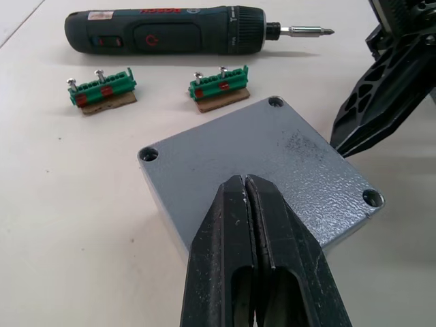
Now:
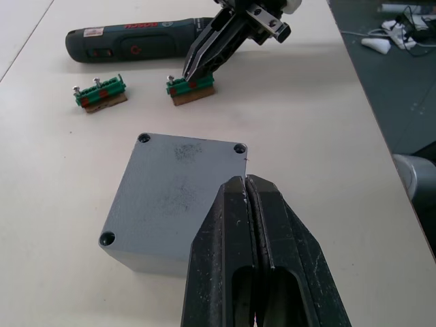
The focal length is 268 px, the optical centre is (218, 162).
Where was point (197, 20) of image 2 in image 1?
[231, 8]
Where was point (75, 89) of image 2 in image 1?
[70, 82]
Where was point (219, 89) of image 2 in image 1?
[255, 92]
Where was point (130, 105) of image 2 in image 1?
[140, 108]
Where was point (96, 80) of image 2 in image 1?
[98, 72]
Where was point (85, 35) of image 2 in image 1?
[90, 17]
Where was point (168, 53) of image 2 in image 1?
[192, 47]
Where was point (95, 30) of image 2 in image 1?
[103, 13]
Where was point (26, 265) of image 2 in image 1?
out of view
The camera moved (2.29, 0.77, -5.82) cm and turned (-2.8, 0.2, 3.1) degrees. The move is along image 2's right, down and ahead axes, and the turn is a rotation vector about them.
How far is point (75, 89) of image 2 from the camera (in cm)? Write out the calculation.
Match in image 1: (70, 82)
Lens distortion: small
With the camera's turn undone = (70, 82) rotated by (2.8, -0.2, -3.1) degrees = (62, 76)
Parallax in x = 62 - 75 = -13 px
Pixels from centre = 62 - 218 = -156 px
Depth = (focal length * move right - pixels from centre * move ahead) / parallax = (268 * 2.29 - (-156) * (-5.82)) / (-13) = (613.72 - 907.92) / (-13) = -294.2 / (-13) = 22.6 cm
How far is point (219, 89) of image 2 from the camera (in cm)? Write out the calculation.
Match in image 1: (255, 92)
Lens distortion: small
With the camera's turn undone = (255, 92) rotated by (2.8, -0.2, -3.1) degrees = (250, 76)
Parallax in x = 250 - 219 = 31 px
Pixels from centre = 250 - 218 = 32 px
Depth = (focal length * move right - pixels from centre * move ahead) / parallax = (268 * 2.29 - 32 * (-5.82)) / 31 = (613.72 - (-186.24)) / 31 = 799.96 / 31 = 25.8 cm
